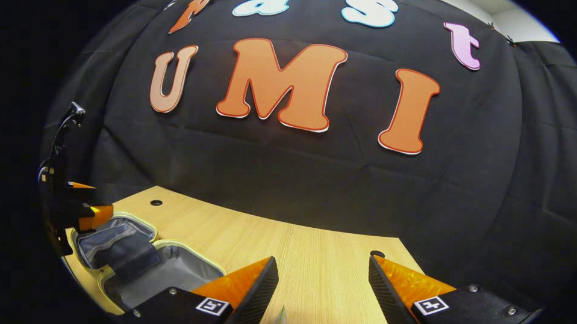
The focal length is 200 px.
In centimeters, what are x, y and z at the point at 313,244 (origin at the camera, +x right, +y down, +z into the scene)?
(6.6, 27.3, 51.1)

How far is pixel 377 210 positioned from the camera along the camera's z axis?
54.6 centimetres

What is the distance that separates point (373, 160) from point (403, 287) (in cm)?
47.3

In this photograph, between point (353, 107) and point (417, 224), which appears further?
point (417, 224)

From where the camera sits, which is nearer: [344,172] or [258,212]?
[344,172]

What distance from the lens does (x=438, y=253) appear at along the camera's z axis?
1.729 ft

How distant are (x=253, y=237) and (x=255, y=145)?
302 mm

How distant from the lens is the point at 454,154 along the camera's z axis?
1.460ft

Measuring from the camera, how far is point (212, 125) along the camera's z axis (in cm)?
56.5

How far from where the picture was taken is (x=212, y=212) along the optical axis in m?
0.607

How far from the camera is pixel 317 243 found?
20.57 inches

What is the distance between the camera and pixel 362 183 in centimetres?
53.0

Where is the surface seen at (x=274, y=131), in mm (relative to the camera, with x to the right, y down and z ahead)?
(-41, -97, 533)

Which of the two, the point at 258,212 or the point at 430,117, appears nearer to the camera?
the point at 430,117

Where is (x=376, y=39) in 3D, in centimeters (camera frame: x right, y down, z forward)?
(23.1, -41.9, 41.3)

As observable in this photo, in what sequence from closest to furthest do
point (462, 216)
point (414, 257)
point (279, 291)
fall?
point (279, 291), point (462, 216), point (414, 257)

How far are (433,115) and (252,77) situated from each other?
54.2 centimetres

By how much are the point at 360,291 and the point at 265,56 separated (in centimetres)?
73.4

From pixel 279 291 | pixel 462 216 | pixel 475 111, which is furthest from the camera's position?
pixel 462 216

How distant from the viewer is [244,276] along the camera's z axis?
0.107 m

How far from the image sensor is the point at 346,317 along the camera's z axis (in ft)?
0.792

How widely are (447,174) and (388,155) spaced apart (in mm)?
235

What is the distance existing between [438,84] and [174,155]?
921 millimetres
